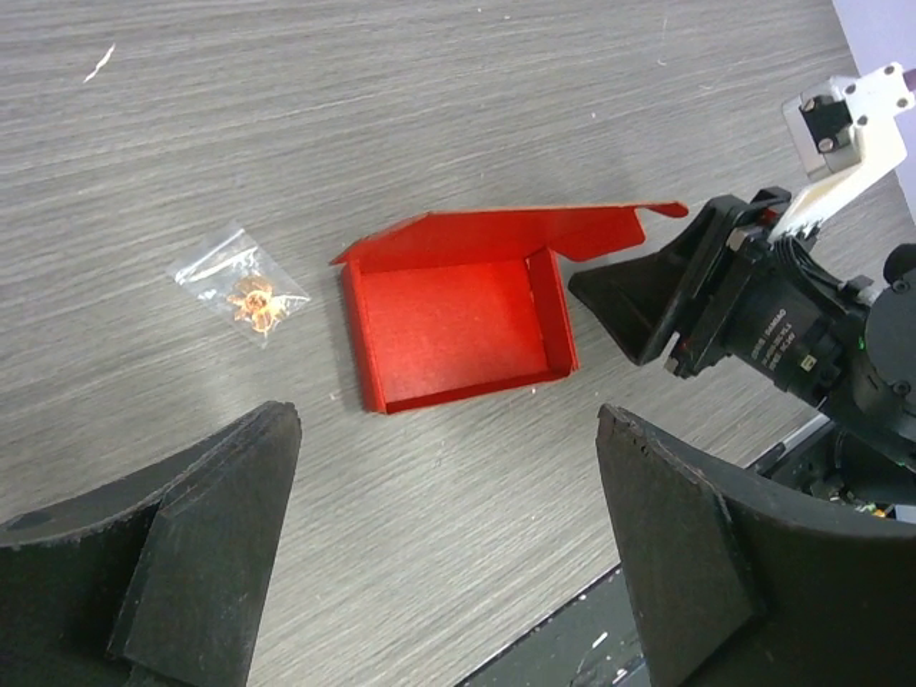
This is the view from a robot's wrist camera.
in this photo, which way does the small plastic bag seen at [226, 271] have to slide to end up at the red paper box seen at [455, 301]: right or left?
Answer: right
Would a finger opening of 5 inches be too small for the small plastic bag seen at [226, 271]? Yes or no?
Answer: no
